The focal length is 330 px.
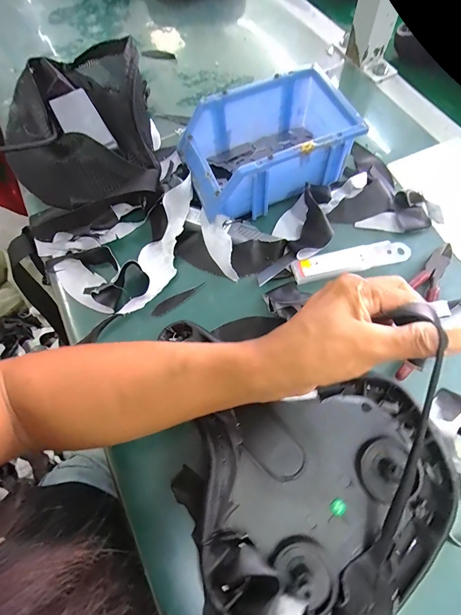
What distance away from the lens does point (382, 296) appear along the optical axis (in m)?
0.202

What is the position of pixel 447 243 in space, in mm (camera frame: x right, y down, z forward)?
(231, -68, 347)

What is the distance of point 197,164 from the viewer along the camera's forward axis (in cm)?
37.1

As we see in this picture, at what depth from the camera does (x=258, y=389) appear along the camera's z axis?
0.203 m

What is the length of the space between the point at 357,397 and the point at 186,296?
0.635ft

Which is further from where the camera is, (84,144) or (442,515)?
(84,144)

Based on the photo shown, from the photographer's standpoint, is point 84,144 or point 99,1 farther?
point 99,1

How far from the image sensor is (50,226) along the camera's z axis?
36.4 centimetres

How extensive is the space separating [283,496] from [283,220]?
28.1cm

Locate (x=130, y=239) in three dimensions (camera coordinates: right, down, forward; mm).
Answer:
(-120, -81, 389)

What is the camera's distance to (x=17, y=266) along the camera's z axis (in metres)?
0.369

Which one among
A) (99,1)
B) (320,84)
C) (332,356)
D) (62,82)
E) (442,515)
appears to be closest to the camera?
(332,356)

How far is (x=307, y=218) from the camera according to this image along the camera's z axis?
366 mm

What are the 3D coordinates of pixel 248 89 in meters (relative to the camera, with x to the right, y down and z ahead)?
(0.020, -0.247, 0.369)

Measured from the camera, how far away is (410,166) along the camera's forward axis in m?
0.399

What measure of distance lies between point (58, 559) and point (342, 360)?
0.551ft

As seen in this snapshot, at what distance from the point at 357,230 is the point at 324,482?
26.5 cm

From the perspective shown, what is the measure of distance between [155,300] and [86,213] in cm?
12.7

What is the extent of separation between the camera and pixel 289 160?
0.327 meters

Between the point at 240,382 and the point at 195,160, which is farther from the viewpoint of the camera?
the point at 195,160

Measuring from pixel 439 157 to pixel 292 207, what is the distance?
0.658 feet

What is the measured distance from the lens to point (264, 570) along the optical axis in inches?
7.71

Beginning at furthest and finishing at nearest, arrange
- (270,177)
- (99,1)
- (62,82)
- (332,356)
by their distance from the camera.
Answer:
(99,1) → (62,82) → (270,177) → (332,356)
